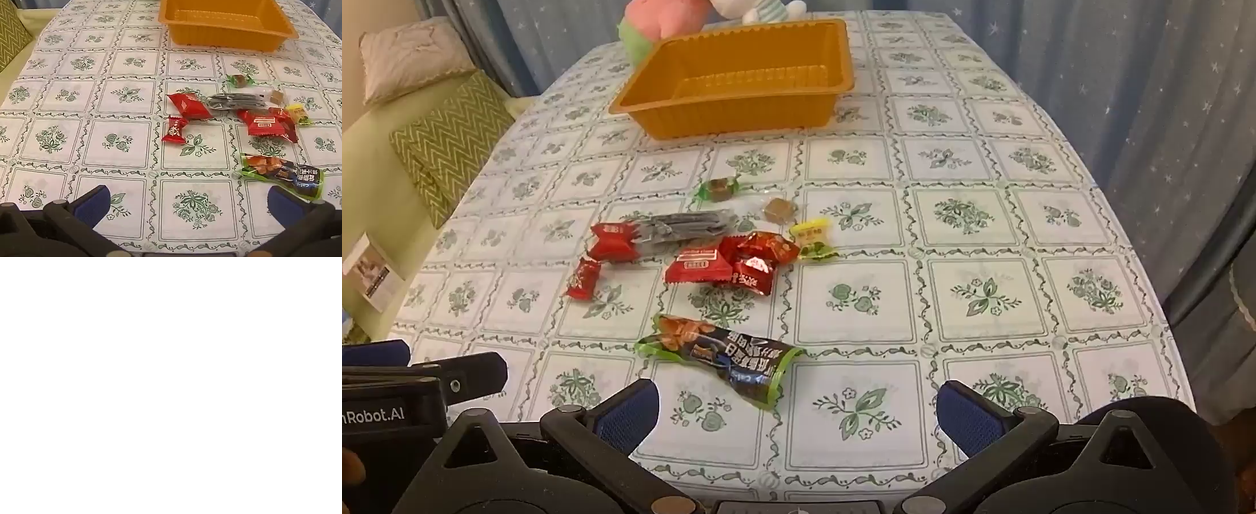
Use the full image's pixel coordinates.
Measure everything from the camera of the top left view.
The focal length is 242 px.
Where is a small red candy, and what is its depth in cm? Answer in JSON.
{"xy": [175, 131], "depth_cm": 30.7}
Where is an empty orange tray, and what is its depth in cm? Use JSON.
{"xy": [277, 24], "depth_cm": 48.3}
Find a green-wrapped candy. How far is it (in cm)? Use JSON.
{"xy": [239, 80], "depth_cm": 38.8}
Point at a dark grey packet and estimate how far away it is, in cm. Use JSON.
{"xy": [235, 101], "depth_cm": 33.1}
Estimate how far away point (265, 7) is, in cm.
53.5
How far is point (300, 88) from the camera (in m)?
0.41
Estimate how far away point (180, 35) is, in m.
0.43
